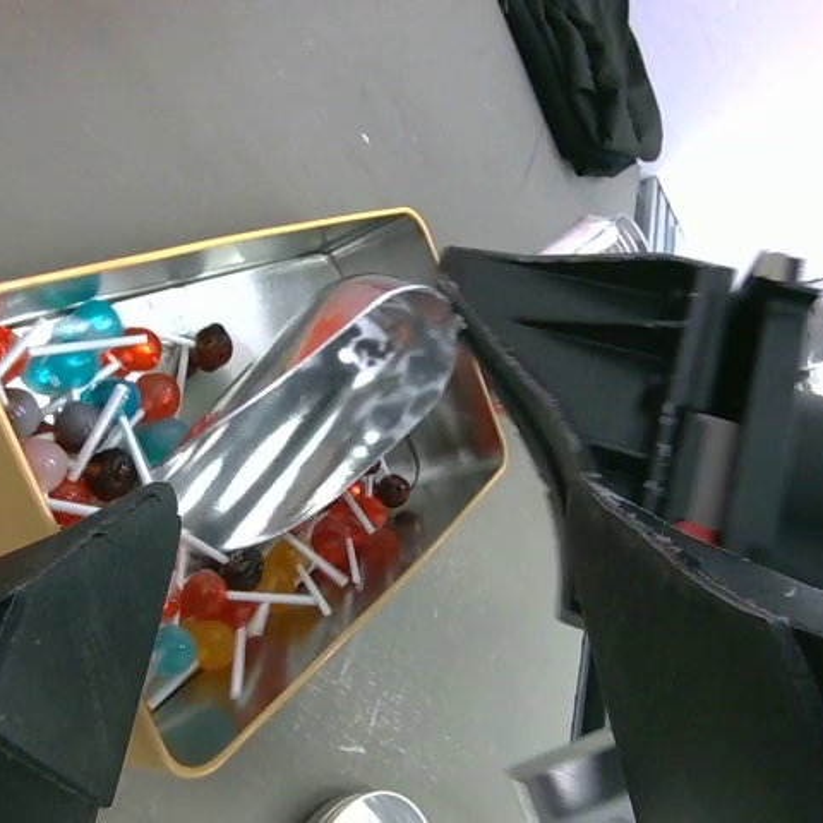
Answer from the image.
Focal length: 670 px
pointing line of jaws within 4.6 centimeters of the shiny metal scoop located at (x=357, y=369)
Yes or no?
Yes.
From the camera, how far is the shiny metal scoop located at (x=357, y=369), in cm?
Depth: 20.3 centimeters.
